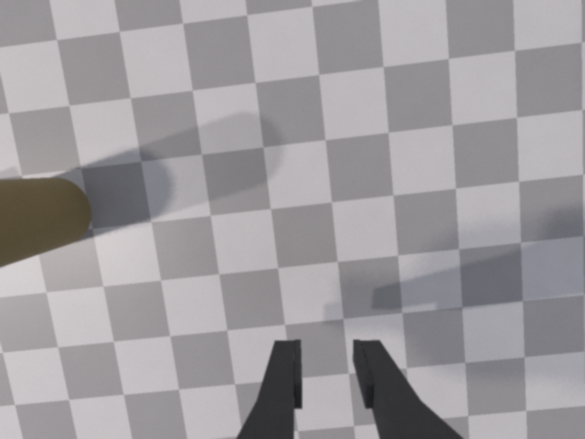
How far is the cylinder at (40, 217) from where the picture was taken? Approximately 11.6 cm.
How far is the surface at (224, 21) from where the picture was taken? Approximately 13.4 cm.
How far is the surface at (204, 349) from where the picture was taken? Approximately 15.1 cm.
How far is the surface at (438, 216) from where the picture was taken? Approximately 14.2 cm.
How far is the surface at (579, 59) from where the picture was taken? Approximately 13.3 cm.
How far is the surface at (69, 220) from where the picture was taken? Approximately 13.1 cm.
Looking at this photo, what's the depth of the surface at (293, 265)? Approximately 14.6 cm.
